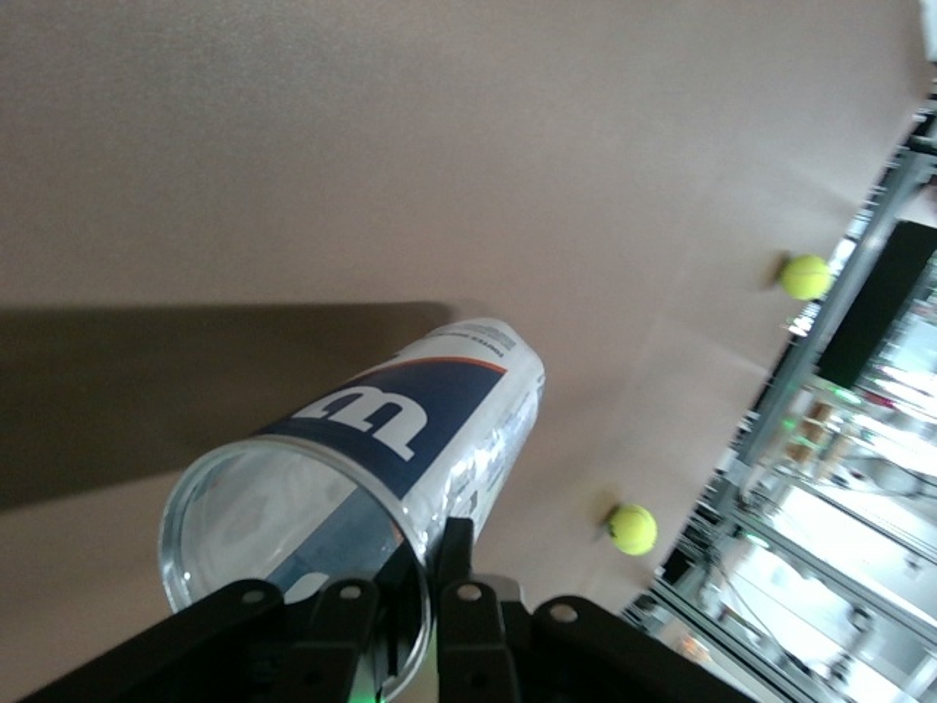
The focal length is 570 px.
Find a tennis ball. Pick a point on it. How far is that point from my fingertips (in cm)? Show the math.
Where the fingertips would meet: at (437, 572), depth ≈ 16.4 cm
Tennis ball: at (633, 526), depth ≈ 78.2 cm
Forward = object depth − fingertip depth = 78.2 − 16.4 = 61.8 cm
Right of the fingertips ≈ 23.2 cm
Down from the fingertips ≈ 17.1 cm
Distance = √(forward² + right² + down²) = √(61.8² + 23.2² + 17.1²) = 68.2 cm
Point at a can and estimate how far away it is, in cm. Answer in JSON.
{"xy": [311, 501], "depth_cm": 19.9}
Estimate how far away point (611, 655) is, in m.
0.098
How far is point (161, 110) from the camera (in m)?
0.173
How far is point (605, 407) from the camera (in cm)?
58.4
